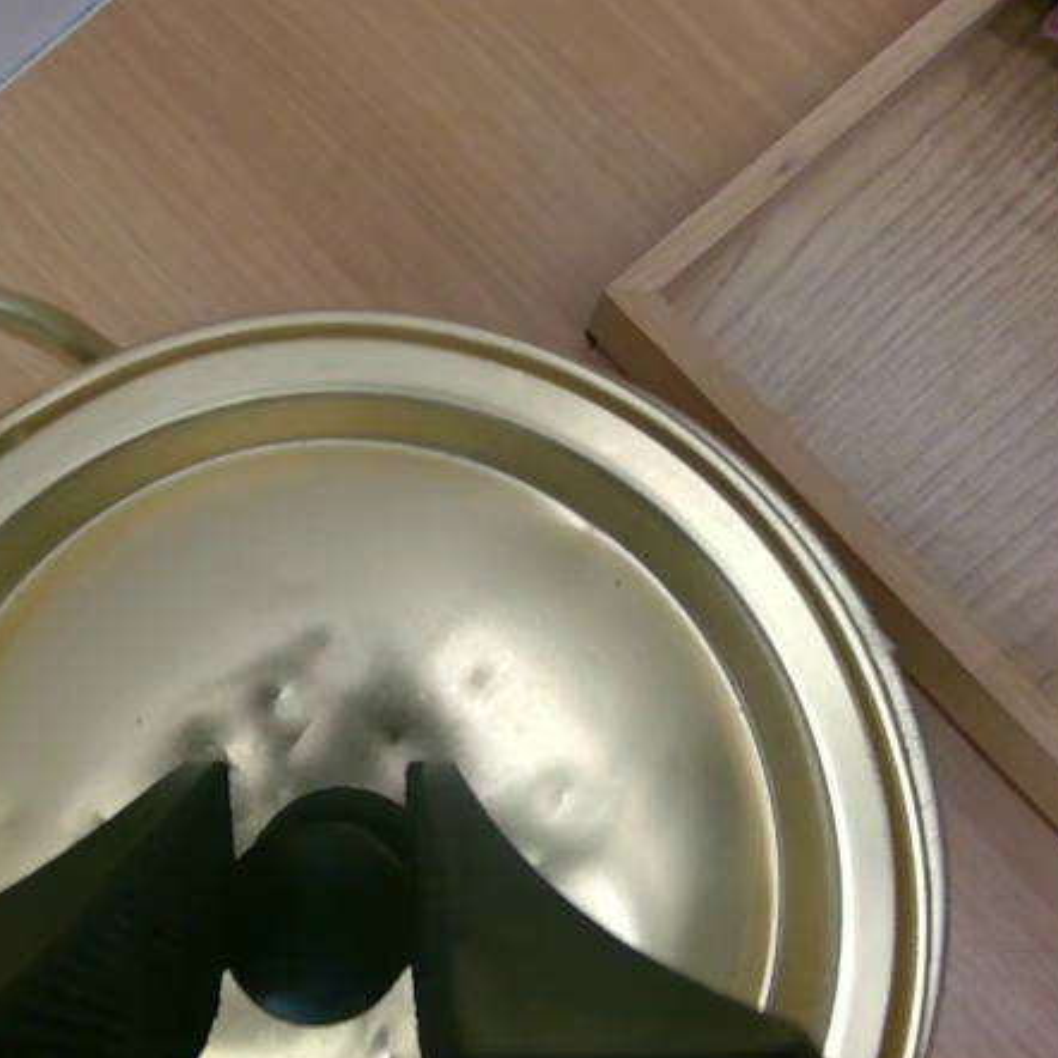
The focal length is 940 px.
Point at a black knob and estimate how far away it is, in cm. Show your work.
Pixel: (321, 917)
Opposite edges: (321, 791), (321, 1025)
Span in pixels = 1025 - 791 = 234 px
Physical span ≈ 2.8 cm
Distance = focal length * physical span / span in pixels = 940 * 2.8 / 234 = 11.2 cm
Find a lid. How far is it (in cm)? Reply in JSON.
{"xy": [424, 594], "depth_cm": 14.3}
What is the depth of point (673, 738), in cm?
14.0
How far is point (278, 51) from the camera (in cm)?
23.3
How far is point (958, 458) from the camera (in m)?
0.203
